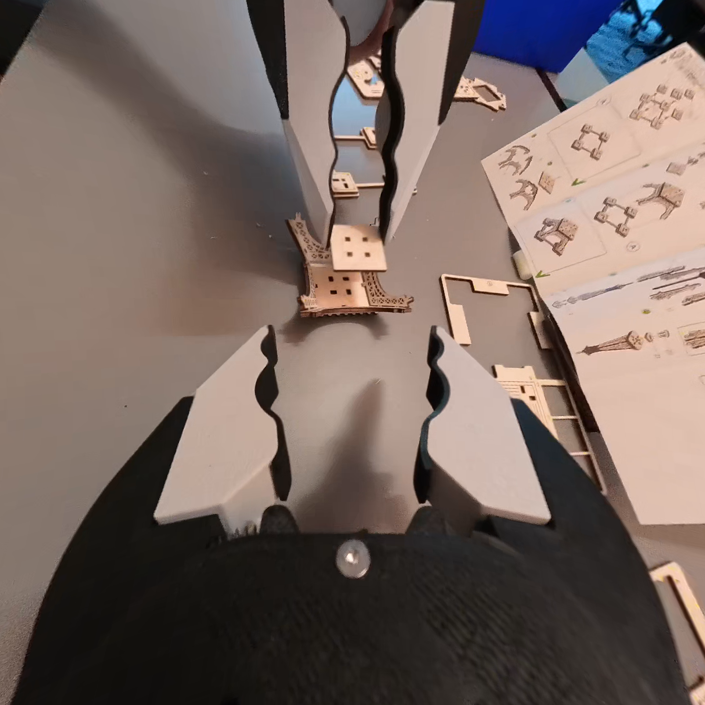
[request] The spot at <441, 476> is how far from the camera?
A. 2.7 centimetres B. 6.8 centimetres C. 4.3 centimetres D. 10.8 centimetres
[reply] B.
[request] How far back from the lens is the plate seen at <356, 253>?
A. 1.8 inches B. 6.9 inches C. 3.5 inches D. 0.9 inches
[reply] B.
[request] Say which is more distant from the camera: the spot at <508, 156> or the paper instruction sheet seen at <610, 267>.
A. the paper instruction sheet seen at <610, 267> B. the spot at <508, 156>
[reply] B.
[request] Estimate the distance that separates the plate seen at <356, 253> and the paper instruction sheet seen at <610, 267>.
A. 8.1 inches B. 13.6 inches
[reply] A.
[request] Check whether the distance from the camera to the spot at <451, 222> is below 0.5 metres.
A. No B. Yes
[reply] B.
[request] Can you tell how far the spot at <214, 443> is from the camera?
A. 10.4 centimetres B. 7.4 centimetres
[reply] B.
